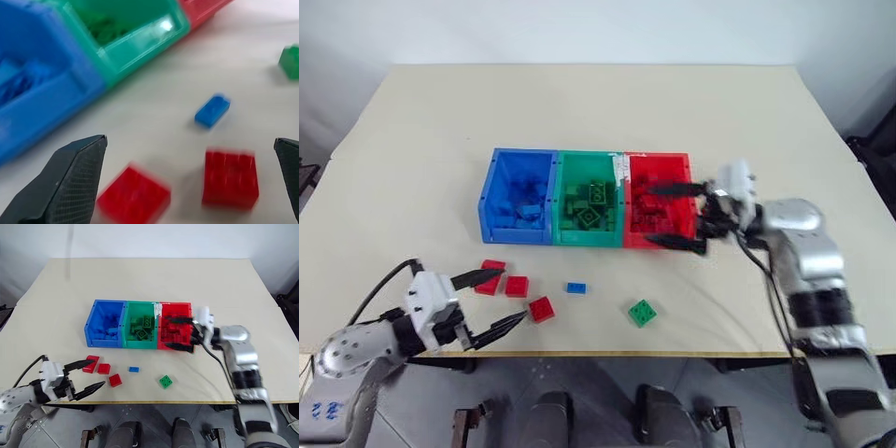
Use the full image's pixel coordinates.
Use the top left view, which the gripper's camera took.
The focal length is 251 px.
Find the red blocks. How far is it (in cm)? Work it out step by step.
Location: (231, 177)
Edges: (229, 208), (233, 152)
Apparent span = √((233 − 229)² + (208 − 152)²) = 56 px
True span ≈ 3.5 cm
Depth = focal length × true span ÷ apparent span = 251 × 3.5 ÷ 56 = 15.7 cm
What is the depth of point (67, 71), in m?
0.172
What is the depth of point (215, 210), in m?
0.144
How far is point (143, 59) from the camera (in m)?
0.221
